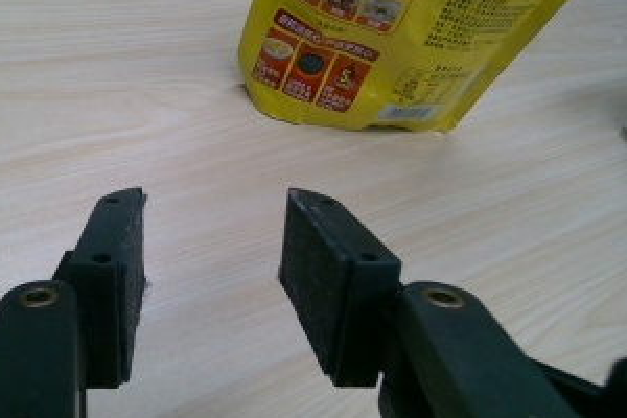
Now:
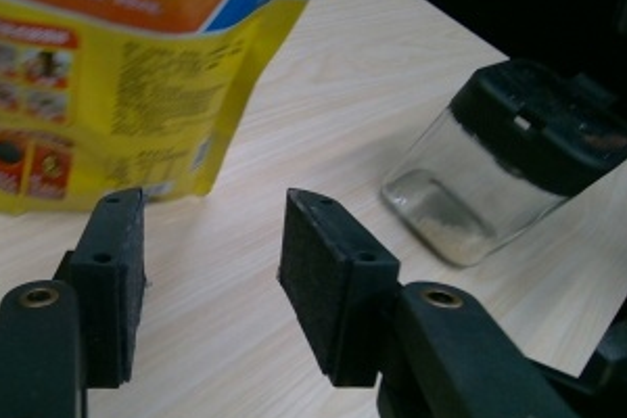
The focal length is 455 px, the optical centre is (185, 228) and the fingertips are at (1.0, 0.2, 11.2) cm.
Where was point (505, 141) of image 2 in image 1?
out of view
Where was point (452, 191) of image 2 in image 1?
out of view
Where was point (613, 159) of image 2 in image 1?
out of view
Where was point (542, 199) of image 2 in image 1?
out of view
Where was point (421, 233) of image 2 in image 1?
out of view
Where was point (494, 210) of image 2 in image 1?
out of view
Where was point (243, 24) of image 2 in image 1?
out of view
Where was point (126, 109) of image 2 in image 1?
[445, 21]
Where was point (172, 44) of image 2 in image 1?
out of view
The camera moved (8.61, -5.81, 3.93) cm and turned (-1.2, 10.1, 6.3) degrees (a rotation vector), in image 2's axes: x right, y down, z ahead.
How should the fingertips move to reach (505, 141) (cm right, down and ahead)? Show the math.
In image 1: out of view, so can't triangulate
Depth ≈ 21.1 cm
Right of the camera ≈ 15.0 cm
Down from the camera ≈ -4.1 cm
From the fingertips = (right, down, depth) - fingertips = (15.0, -4.1, 21.1) - (1.0, 0.2, 11.2) = (14.0, -4.3, 9.9) cm
If I closed now, would that point be between the fingertips? no
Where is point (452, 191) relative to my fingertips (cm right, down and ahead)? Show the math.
In image 1: out of view, so can't triangulate
Depth ≈ 24.1 cm
Right of the camera = (x - centre x) · depth / focal length = (452 - 185) · 24.1 / 455 = 14.1 cm
Down from the camera = (y - centre y) · depth / focal length = (191 - 228) · 24.1 / 455 = -2.0 cm
From the fingertips = (right, down, depth) - fingertips = (14.1, -2.0, 24.1) - (1.0, 0.2, 11.2) = (13.1, -2.2, 12.9) cm
If I closed now, would that point be between the fingertips? no
